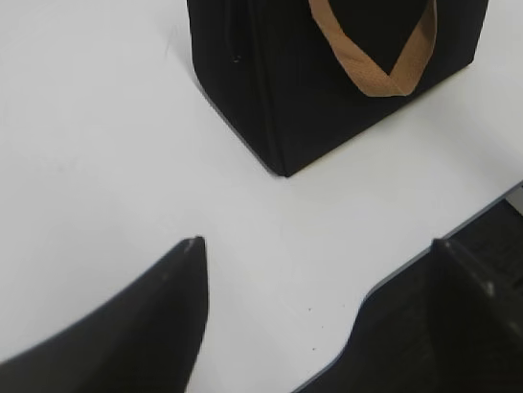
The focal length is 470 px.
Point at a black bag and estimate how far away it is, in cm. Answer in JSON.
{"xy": [288, 77], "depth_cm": 33.8}
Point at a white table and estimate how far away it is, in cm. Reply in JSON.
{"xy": [106, 153], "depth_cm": 41.0}
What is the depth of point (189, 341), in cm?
10.5
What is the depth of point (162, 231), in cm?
36.4
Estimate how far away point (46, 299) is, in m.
0.330
